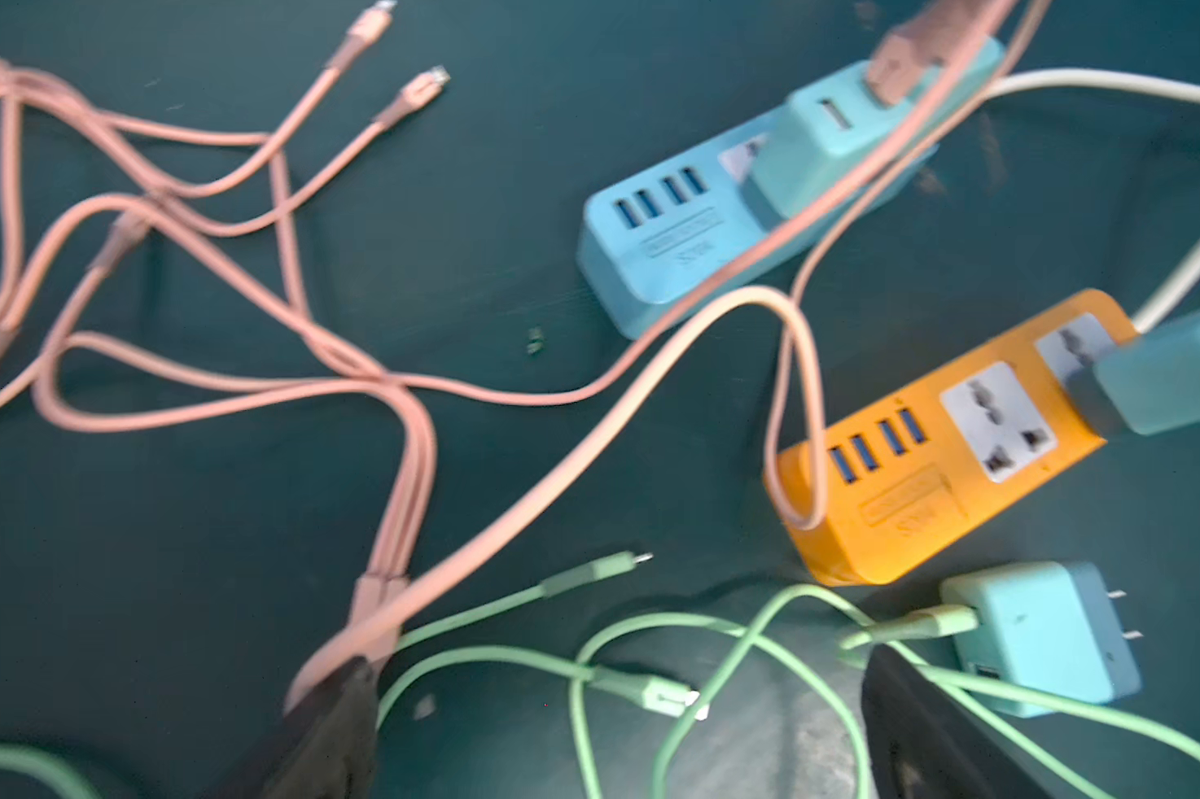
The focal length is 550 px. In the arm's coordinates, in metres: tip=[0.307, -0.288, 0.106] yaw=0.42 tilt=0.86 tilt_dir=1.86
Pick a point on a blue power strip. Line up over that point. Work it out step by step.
Blue power strip: pixel (732, 219)
Where the gripper would land: (575, 623)
Offset right in the picture ≈ 0.053 m
Offset up in the picture ≈ 0.132 m
Picture right, in the arm's axes = (cos(yaw), sin(yaw)) = (cos(0.42), sin(0.42)) = (0.913, 0.408)
Picture up, in the arm's axes = (-sin(yaw), cos(yaw)) = (-0.408, 0.913)
Move = offset right * picture right + offset up * picture up = 0.053 * (0.913, 0.408) + 0.132 * (-0.408, 0.913) = (-0.005, 0.142) m
New position = tip + move = (0.307, -0.288) + (-0.005, 0.142) = (0.302, -0.146) m
Distance to move = sqrt((-0.005)^2 + 0.142^2) = 0.142 m
Lined up before moving (within 0.02 m)? 0.142 >= 0.02, so no
